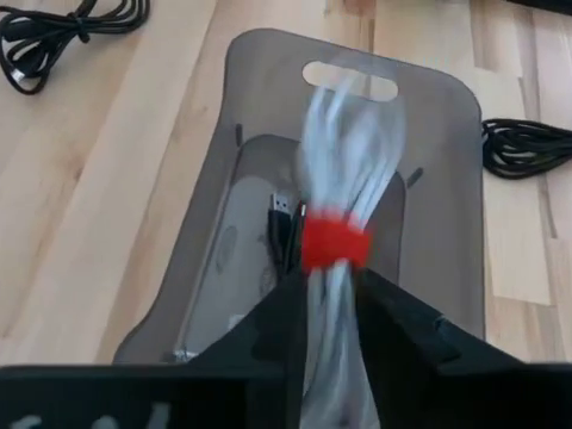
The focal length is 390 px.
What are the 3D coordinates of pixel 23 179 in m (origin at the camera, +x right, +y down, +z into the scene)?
(-0.163, -0.022, 0.245)

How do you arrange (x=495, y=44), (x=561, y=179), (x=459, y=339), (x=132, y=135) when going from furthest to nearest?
1. (x=495, y=44)
2. (x=561, y=179)
3. (x=132, y=135)
4. (x=459, y=339)

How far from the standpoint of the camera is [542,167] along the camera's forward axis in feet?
0.94

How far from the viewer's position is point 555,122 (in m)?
0.32

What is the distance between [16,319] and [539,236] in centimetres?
33.5

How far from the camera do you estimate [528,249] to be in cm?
26.3

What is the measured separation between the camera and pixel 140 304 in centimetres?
22.2

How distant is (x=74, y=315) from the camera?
0.708ft

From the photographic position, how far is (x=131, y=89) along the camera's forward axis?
28.3 cm

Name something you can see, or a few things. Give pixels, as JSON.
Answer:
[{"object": "red tie", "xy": [314, 243]}, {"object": "grey tray", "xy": [443, 119]}, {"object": "black cable", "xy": [280, 222]}]

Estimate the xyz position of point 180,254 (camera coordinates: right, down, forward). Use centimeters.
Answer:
(-6.4, 2.4, 23.6)

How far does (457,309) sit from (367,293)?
17.6cm

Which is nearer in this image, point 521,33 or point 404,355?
point 404,355

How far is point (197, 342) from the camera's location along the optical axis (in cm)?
21.6

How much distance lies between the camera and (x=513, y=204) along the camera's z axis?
10.93 inches

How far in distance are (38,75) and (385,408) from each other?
301mm

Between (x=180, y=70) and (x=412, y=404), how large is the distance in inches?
11.27
